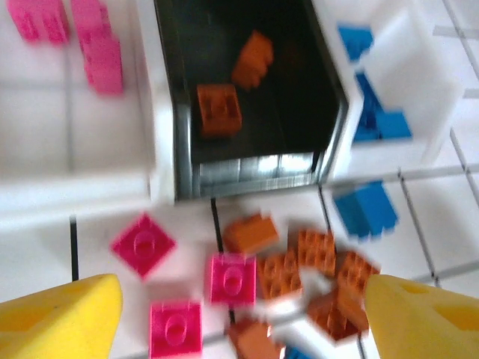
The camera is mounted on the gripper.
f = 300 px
<question>Which direction, right or left, do you sweep the blue brick @ x=358, y=39 to get it closer to the gripper, as the camera sees it?</question>
<answer>left</answer>
<question>Tapping the hot pink lego @ x=230, y=280 on its right side as the camera sees it: will that move the hot pink lego @ x=230, y=280 away from the blue brick @ x=358, y=39?</question>
<answer>yes</answer>
<question>Reading the photo row by row from the bottom, which of the blue brick @ x=358, y=39 or the hot pink lego @ x=230, y=280 would you reach first?</question>
<answer>the hot pink lego</answer>
<question>If an editor dragged the two together until they overlapped, respecting occlusion by depth, which of the hot pink lego @ x=230, y=280 or the blue brick @ x=358, y=39 would get covered?</question>
<answer>the blue brick</answer>
<question>Suppose someone insists the blue brick @ x=358, y=39 is not farther from the camera than the hot pink lego @ x=230, y=280. Are they wrong or right?</question>
<answer>wrong</answer>
